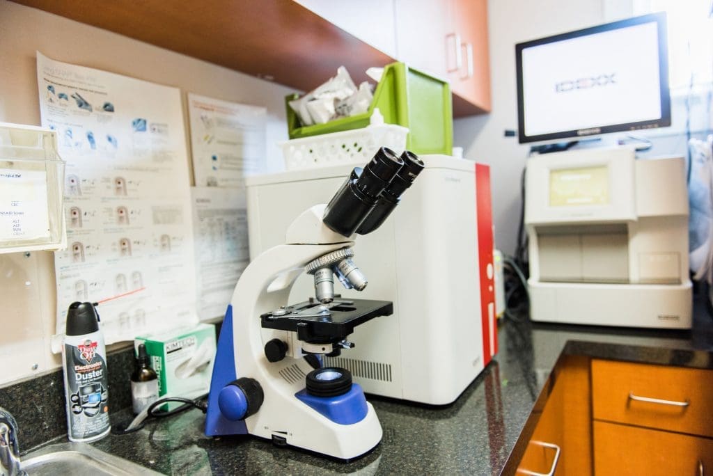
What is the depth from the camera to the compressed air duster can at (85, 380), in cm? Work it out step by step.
Edge pixels: (81, 301), (89, 441)
Real span across the view ≈ 24.6 cm
Span in the image = √((89 − 81)² + (441 − 301)²) = 140 px
Focal length ≈ 460 px
Distance = focal length × real span / span in the image = 460 × 24.6 / 140 = 80.8 cm
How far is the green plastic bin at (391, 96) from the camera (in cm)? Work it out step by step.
Edge pixels: (285, 97), (453, 118)
Real span across the view ≈ 37.3 cm
Span in the image = √((453 − 285)² + (118 − 97)²) = 169 px
Distance = focal length × real span / span in the image = 460 × 37.3 / 169 = 101.5 cm
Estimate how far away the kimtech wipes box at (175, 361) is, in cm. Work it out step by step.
Edge pixels: (134, 348), (216, 348)
Real span across the view ≈ 17.2 cm
Span in the image = 216 − 134 = 82 px
Distance = focal length × real span / span in the image = 460 × 17.2 / 82 = 96.5 cm
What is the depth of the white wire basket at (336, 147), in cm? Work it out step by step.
Edge pixels: (283, 159), (406, 137)
Real span across the view ≈ 25.2 cm
Span in the image = √((406 − 283)² + (159 − 137)²) = 125 px
Distance = focal length × real span / span in the image = 460 × 25.2 / 125 = 92.7 cm
